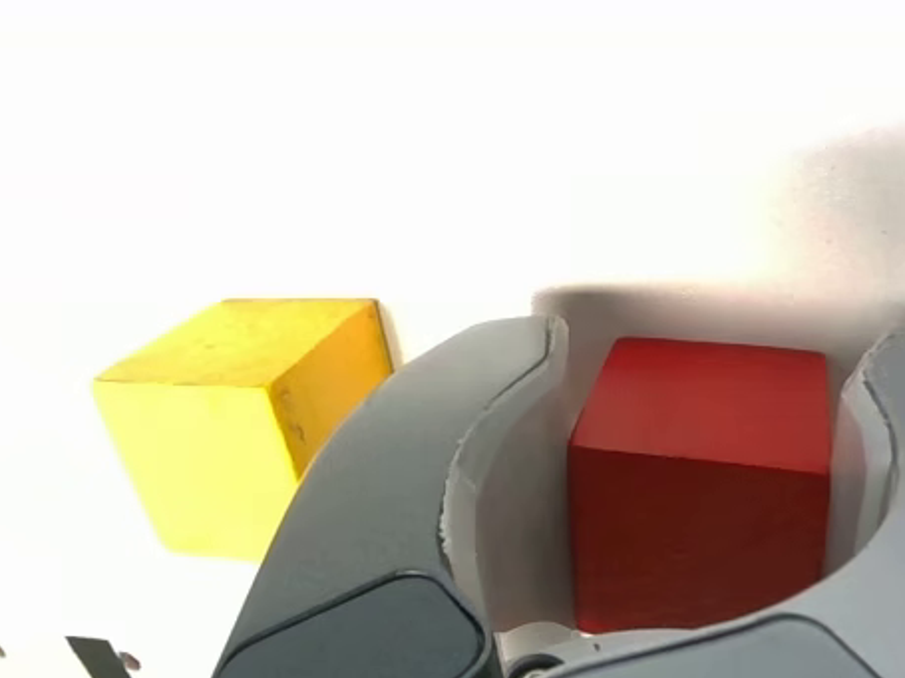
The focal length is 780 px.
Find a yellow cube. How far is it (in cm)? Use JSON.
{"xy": [243, 420], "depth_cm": 13.5}
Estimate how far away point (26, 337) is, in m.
0.199
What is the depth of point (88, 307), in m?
0.188
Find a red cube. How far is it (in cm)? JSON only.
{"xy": [701, 480], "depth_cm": 11.3}
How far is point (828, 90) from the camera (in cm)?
12.2
